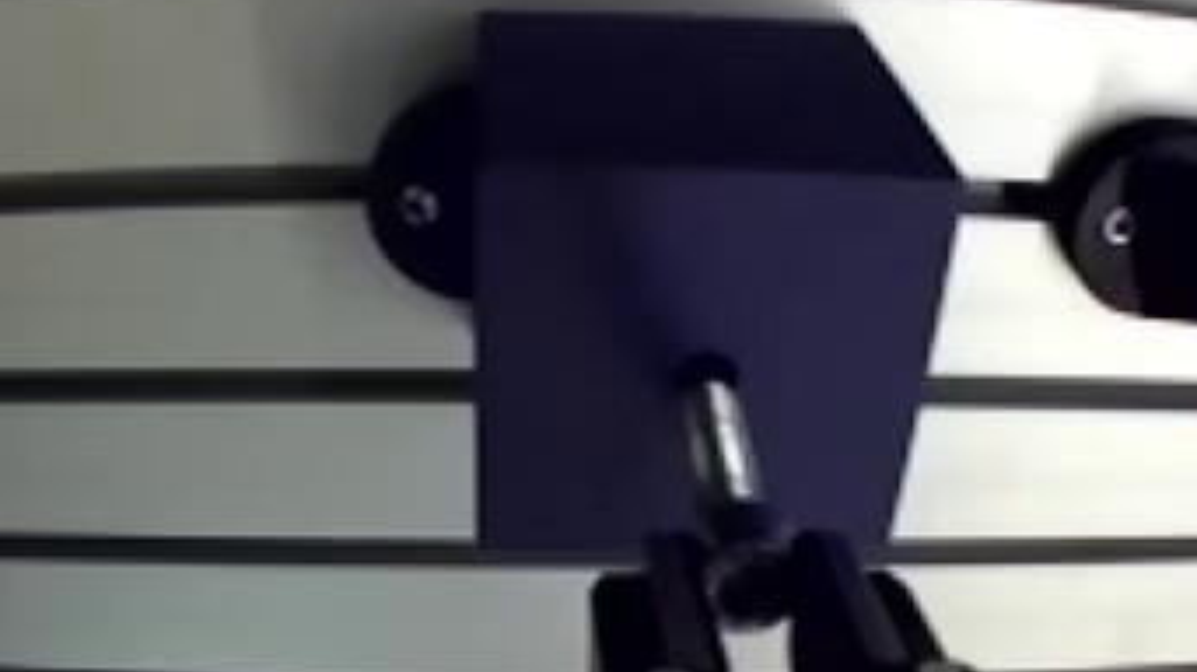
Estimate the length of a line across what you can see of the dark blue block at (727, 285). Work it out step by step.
Actual span: about 7.4 cm
Edge pixels: (469, 280), (941, 290)
Apparent span = sqrt((941 - 469)^2 + (290 - 280)^2) = 472 px
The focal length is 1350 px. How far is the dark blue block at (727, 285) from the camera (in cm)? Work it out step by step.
Distance = focal length * actual span / apparent span = 1350 * 7.4 / 472 = 21.2 cm
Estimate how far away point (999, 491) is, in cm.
31.8
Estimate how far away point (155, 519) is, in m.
0.325
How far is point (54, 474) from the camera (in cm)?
31.7
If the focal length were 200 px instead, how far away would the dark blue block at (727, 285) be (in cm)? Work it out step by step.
Distance = focal length * actual span / apparent span = 200 * 7.4 / 472 = 3.1 cm
